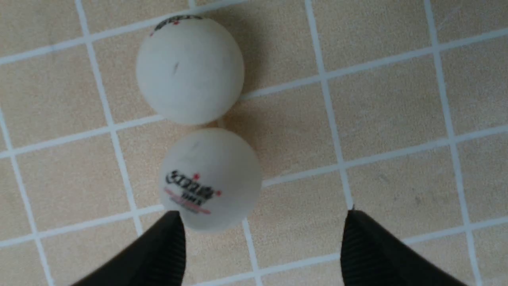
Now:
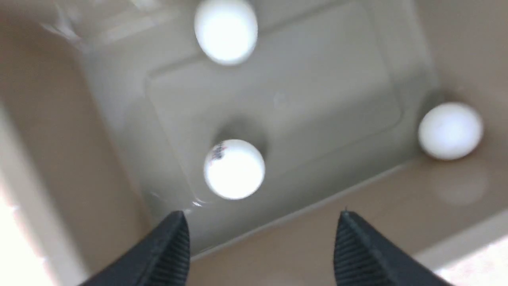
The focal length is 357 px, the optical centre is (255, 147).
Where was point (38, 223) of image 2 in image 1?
out of view
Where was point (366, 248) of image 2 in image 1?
on the gripper
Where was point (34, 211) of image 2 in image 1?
out of view
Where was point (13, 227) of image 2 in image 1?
out of view
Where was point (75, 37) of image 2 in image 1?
out of view
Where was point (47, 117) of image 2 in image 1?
out of view
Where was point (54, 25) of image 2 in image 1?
out of view
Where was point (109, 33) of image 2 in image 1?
out of view
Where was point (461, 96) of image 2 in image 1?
out of view
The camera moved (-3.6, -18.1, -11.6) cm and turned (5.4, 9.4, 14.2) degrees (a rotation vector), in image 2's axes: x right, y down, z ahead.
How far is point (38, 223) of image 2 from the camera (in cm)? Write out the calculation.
In image 1: out of view, so can't triangulate
Depth ~ 16.6 cm
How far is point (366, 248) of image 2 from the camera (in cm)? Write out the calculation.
In image 1: it moves with the camera, so can't triangulate
Depth ~ 9.0 cm
